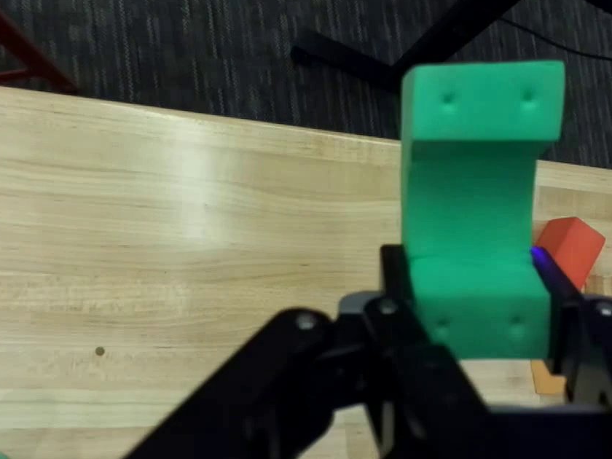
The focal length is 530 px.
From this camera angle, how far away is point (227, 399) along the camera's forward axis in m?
0.095

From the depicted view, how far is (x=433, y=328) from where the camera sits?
14.1 cm

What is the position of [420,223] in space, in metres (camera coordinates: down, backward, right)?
(-0.002, -0.150, 0.033)

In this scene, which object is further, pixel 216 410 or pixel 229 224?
pixel 229 224

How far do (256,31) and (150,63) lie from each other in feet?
0.936

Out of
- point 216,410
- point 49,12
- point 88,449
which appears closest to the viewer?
point 216,410

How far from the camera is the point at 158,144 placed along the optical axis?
42.0 centimetres

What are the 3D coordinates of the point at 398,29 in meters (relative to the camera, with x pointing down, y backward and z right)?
(-0.582, -1.527, 0.268)

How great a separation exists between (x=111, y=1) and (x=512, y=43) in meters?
1.136

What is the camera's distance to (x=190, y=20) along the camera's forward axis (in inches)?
56.22

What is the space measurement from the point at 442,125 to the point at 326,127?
4.488ft

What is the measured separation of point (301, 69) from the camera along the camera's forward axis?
1.472 m

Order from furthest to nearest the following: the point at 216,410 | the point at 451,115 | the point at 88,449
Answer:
1. the point at 88,449
2. the point at 451,115
3. the point at 216,410

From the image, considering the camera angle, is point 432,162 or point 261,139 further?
point 261,139

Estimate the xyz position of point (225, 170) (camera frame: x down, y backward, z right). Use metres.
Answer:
(-0.046, -0.426, -0.062)

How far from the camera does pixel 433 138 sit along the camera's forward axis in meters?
0.136

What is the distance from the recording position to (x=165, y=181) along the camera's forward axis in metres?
0.418

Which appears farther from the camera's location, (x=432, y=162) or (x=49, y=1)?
(x=49, y=1)

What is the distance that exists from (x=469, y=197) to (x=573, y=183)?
0.389m

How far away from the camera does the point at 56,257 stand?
0.403m

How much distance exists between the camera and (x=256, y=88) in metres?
1.450

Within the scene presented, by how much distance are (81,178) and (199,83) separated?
1.079 metres

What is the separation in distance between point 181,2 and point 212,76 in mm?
202
